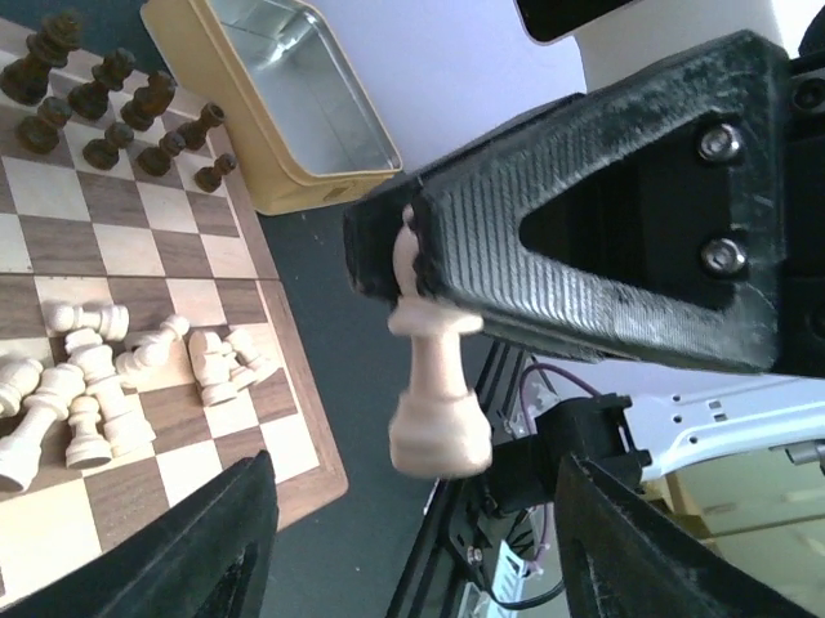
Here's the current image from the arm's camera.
**Question:** How much left-right adjustment before the fingers are lined up with the pale cream turned chessman at 61,385 in centimetres?
**Answer:** For the pale cream turned chessman at 61,385: 13.6 cm to the left.

**Question:** What's the left-right separation from the fingertips to the board at 161,247 in centimetres?
**Answer:** Close to 13.9 cm to the left.

**Question:** How much more forward travel do the fingers need to be level with the pale cream turned chessman at 61,385 in centimetres?
**Answer:** 8.6 cm ahead.

**Question:** How far must the jaws travel forward to reach the level of the board at 161,247 in centimetres?
**Answer:** Roughly 18.4 cm ahead of the tips.

